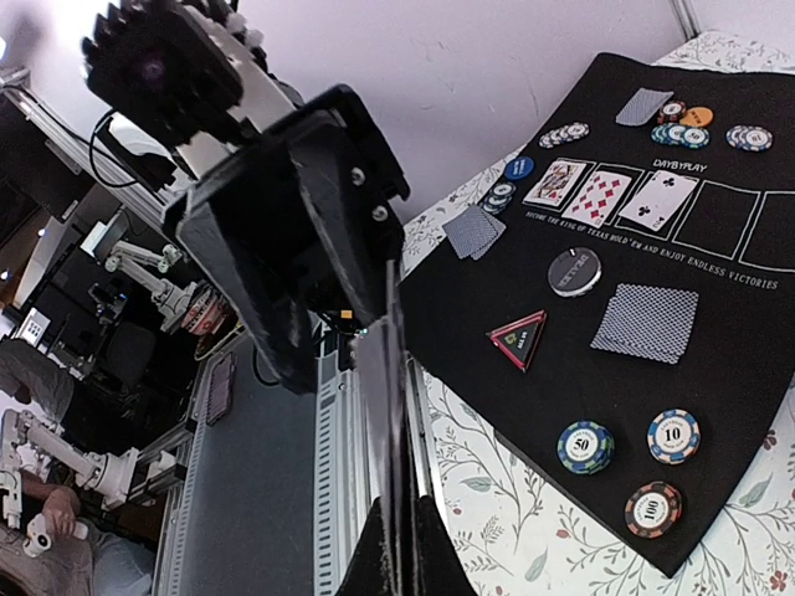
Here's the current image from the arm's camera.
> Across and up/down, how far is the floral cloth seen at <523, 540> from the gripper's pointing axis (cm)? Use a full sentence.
The in-plane displacement from the gripper axis to the floral cloth seen at <523, 540> amounts to 10.0 centimetres right and 22.0 centimetres down.
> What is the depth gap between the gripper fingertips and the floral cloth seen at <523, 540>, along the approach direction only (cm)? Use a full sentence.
The gripper's remaining advance to be level with the floral cloth seen at <523, 540> is 12.0 centimetres.
